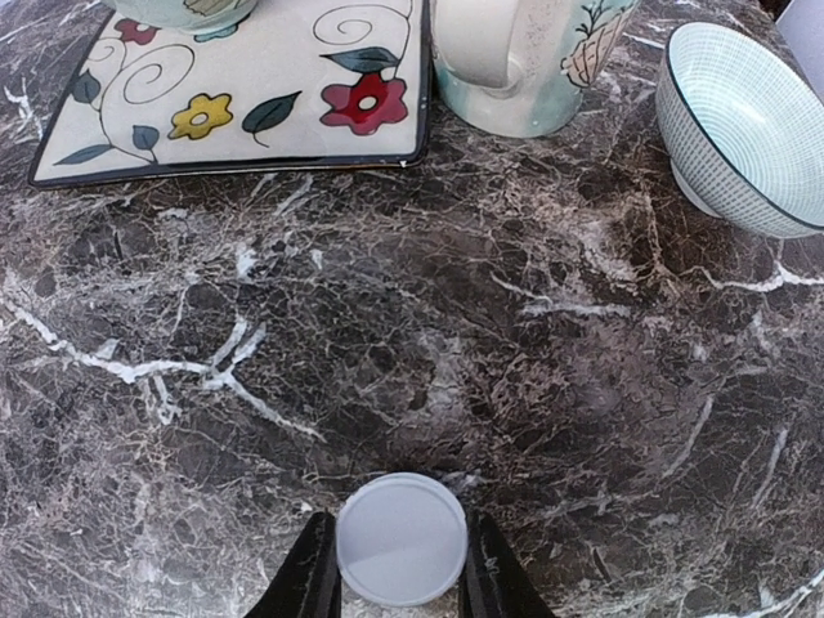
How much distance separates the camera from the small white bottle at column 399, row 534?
around 8.5 cm

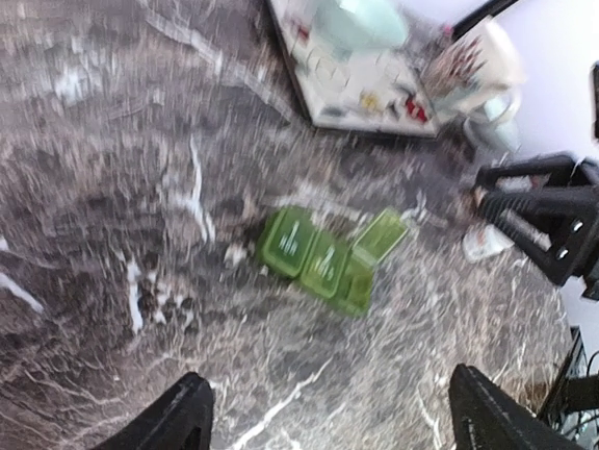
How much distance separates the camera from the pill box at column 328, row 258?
around 23.4 cm

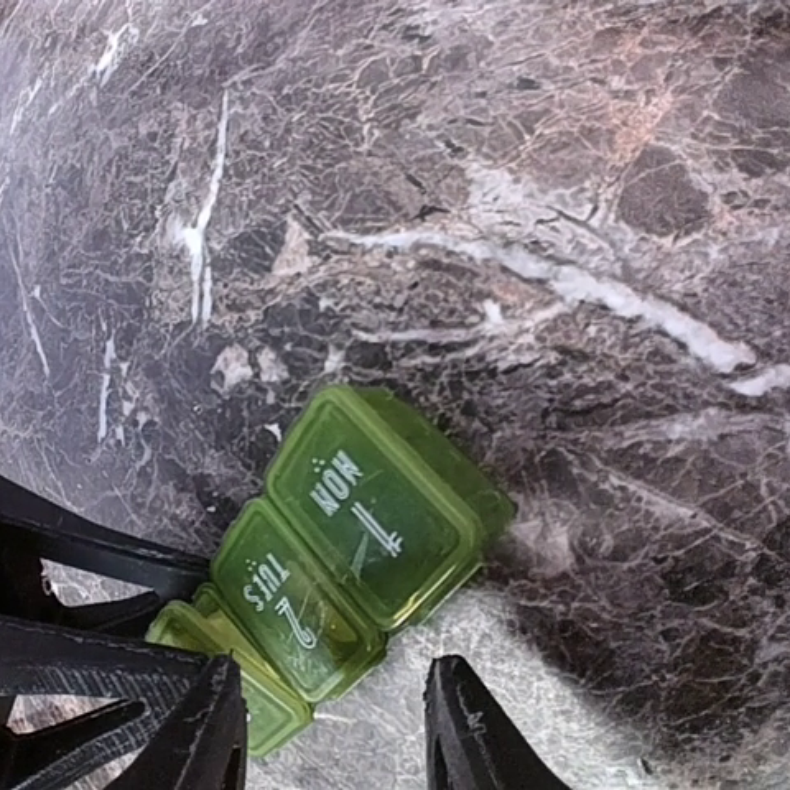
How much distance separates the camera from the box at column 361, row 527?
around 9.4 cm

